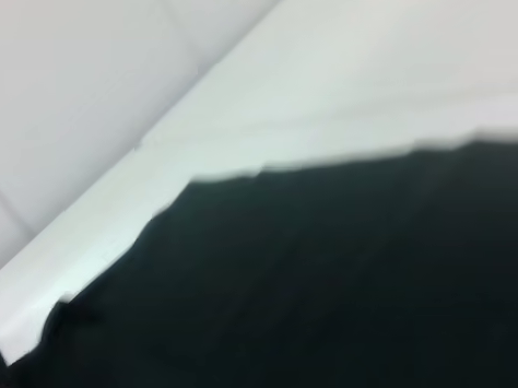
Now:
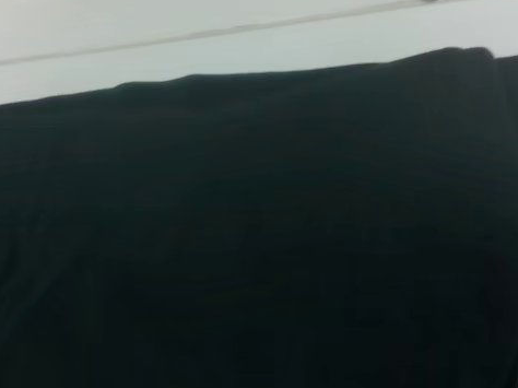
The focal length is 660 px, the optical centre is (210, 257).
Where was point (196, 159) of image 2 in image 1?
[463, 165]
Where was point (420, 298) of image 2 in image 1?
out of view
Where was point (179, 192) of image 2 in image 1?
[447, 185]
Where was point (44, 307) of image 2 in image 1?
[331, 254]
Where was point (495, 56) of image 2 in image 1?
out of view
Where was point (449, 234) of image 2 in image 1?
out of view
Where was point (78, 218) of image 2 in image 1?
[363, 203]
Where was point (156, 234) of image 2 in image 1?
[425, 210]
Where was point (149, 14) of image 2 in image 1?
[436, 82]
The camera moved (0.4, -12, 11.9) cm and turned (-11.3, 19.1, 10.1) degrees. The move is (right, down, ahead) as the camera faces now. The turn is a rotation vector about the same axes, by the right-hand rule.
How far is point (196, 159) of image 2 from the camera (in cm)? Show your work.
Same point in image 1: (463, 165)
Lens distortion: small
Corrected for the turn = (463, 165) rotated by (11.3, -19.1, -10.1) degrees = (208, 13)
Disparity in y = 13 - 159 = -146 px
Pixels from centre = 13 - 257 = -244 px
Depth = (focal length × move down - pixels from centre × move ahead) / disparity = (660 × (-12) - (-244) × 11.9) / (-146) = (-7920 - (-2903.6)) / (-146) = -5016.4 / (-146) = 34.4 cm
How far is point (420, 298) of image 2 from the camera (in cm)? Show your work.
Same point in image 1: out of view, so can't triangulate
Estimated depth ≈ 24.4 cm
